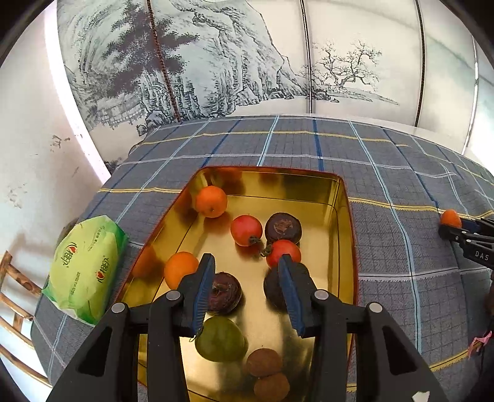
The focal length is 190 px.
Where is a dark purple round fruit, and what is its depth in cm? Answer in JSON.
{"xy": [282, 226], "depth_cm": 18.6}
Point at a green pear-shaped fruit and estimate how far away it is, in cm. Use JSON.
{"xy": [220, 341], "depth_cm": 11.0}
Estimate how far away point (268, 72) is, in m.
0.52
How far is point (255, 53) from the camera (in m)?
0.47
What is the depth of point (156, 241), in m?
0.17
